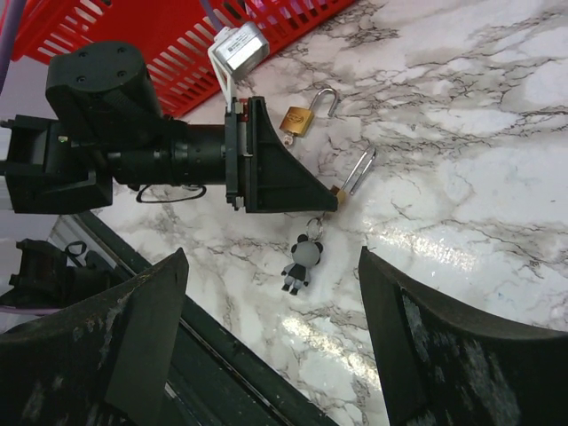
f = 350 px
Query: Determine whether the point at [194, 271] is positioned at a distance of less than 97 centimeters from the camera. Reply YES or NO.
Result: YES
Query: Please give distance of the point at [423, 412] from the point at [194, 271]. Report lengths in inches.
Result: 15.8 inches
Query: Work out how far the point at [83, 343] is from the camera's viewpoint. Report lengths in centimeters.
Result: 7.4 centimeters
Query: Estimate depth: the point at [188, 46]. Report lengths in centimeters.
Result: 44.5 centimeters
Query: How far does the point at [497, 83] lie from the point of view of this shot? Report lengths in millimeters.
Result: 305 millimeters
